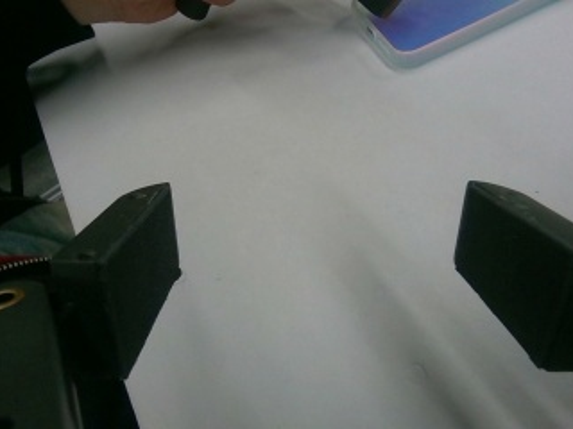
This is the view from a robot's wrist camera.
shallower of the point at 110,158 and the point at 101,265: point at 101,265
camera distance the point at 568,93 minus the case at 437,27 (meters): -0.05
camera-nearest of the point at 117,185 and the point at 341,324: point at 341,324
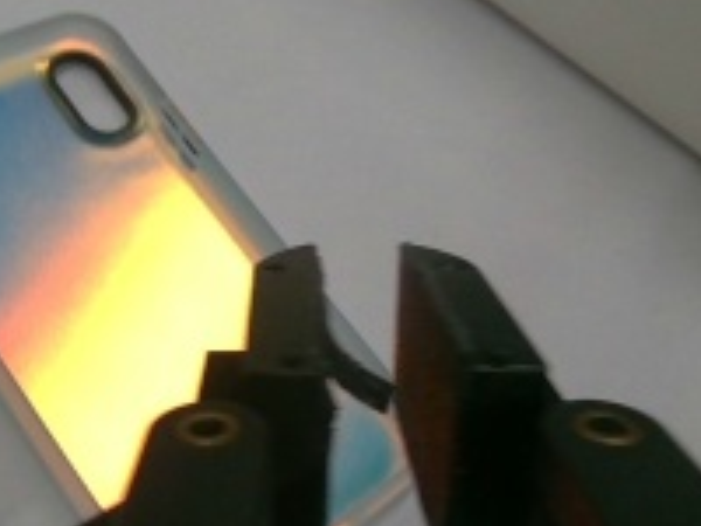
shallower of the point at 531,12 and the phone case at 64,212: phone case at 64,212
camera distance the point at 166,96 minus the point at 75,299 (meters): 0.04
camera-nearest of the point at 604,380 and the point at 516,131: point at 604,380
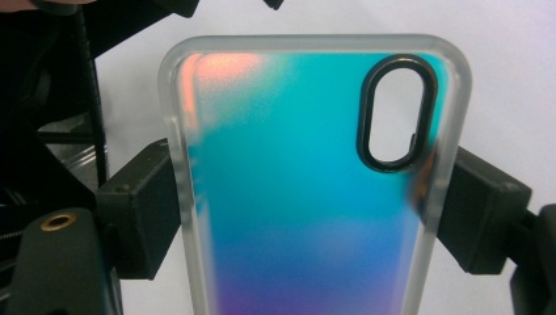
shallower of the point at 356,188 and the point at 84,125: point at 356,188
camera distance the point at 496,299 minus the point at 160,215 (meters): 0.09
